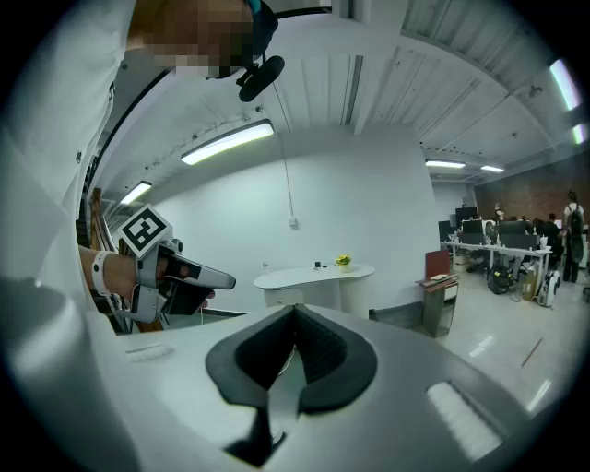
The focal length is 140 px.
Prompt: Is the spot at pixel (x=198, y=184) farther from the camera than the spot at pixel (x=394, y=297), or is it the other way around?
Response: spot at pixel (x=198, y=184)

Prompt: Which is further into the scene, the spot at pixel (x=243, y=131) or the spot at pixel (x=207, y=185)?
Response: spot at pixel (x=207, y=185)

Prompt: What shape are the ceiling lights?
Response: They are long, thin and straight.

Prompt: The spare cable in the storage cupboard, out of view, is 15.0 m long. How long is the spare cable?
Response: 15.0 m

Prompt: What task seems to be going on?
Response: Someone operating or testing hand-held grippers.

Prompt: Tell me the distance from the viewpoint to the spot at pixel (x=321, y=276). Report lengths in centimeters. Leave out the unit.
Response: 124

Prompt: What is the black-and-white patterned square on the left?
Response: It is a fiducial marker mounted on a hand-held device.

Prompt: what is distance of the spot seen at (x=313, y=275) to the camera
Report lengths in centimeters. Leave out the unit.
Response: 130

